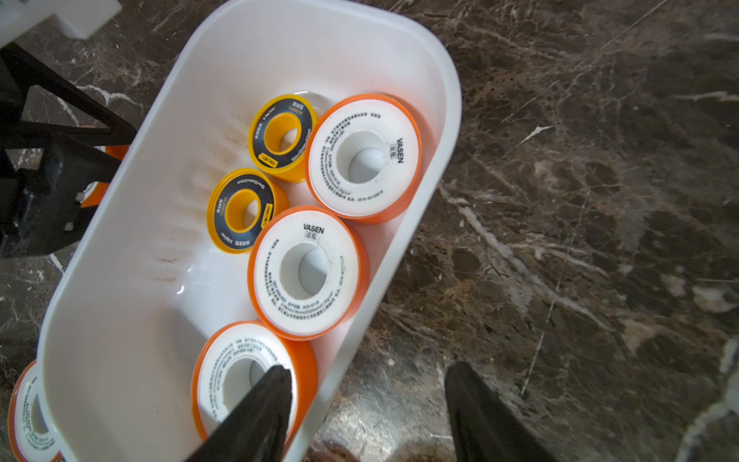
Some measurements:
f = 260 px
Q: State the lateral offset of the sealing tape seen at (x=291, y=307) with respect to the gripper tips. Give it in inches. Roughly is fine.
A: Just about 2 in to the left.
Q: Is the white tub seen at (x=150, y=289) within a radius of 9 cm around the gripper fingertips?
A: no
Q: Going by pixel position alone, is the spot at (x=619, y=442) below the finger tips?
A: Yes.
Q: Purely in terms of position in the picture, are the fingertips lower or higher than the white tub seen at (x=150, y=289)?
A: The fingertips are lower in the picture.
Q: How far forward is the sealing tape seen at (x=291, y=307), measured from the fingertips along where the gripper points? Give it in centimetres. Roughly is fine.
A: Around 5 cm forward.
